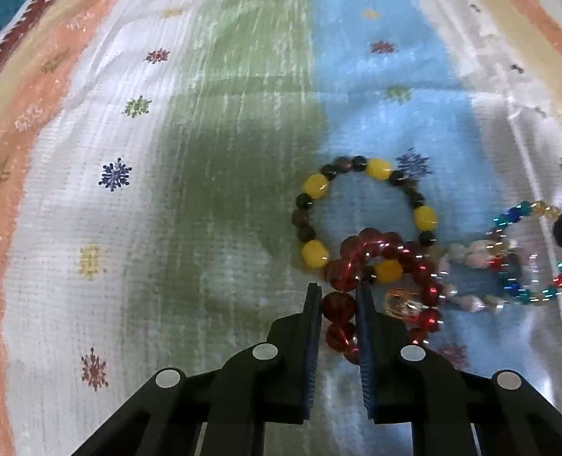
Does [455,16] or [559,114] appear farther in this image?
[455,16]

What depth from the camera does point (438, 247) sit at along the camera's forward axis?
0.521 ft

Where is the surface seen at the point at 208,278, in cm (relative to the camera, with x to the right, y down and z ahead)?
(-3.7, 2.5, 15.4)

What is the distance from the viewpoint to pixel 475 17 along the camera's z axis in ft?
0.791

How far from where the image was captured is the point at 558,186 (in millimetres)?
165

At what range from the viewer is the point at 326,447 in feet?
0.400

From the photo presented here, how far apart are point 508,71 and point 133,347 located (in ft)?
1.161

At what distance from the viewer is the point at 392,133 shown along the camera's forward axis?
0.610 ft

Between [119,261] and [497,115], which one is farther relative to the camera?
[497,115]

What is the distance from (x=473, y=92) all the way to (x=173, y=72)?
23.5cm

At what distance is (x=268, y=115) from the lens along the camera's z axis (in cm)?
19.4

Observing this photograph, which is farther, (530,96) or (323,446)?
(530,96)

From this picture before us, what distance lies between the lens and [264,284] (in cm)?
15.4

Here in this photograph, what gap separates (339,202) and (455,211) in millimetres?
71

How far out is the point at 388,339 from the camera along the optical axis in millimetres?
82

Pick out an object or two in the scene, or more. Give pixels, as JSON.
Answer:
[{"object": "bead bracelets", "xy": [384, 258]}]

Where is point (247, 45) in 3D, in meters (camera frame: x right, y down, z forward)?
(-0.032, -0.143, 0.219)

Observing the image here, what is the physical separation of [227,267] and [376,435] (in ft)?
0.368
